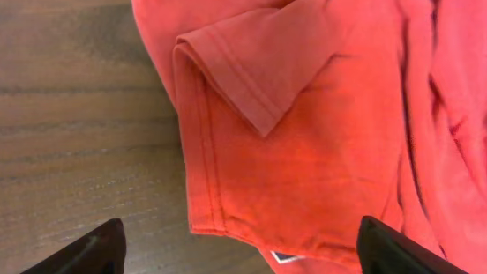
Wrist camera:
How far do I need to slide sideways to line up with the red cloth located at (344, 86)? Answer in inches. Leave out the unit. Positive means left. -2.6
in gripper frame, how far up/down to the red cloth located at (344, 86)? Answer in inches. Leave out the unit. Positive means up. 1.0
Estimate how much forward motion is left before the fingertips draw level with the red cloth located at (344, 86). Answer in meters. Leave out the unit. 0.107
